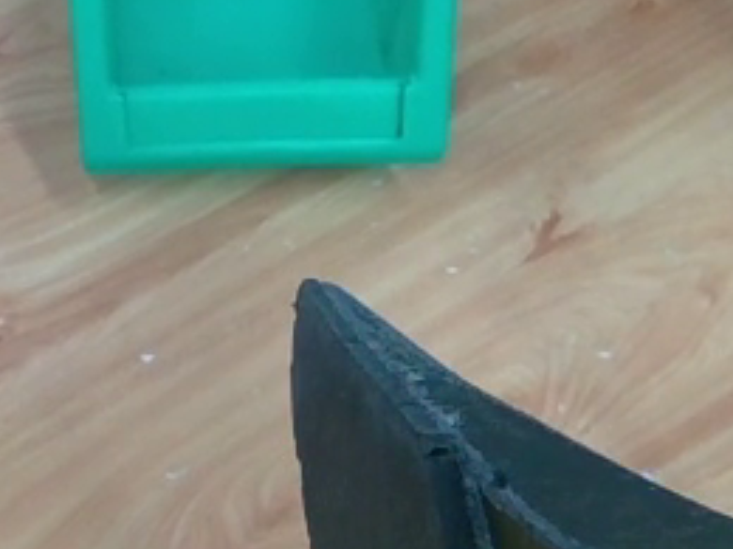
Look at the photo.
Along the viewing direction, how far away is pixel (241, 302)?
around 41.4 centimetres
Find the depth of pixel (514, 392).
around 41.3 centimetres
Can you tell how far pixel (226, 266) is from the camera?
around 41.9 centimetres
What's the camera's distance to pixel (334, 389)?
around 12.7 centimetres
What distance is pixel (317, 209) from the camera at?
around 43.3 centimetres
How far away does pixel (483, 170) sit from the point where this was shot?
around 44.9 centimetres
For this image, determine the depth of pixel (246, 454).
around 39.1 centimetres
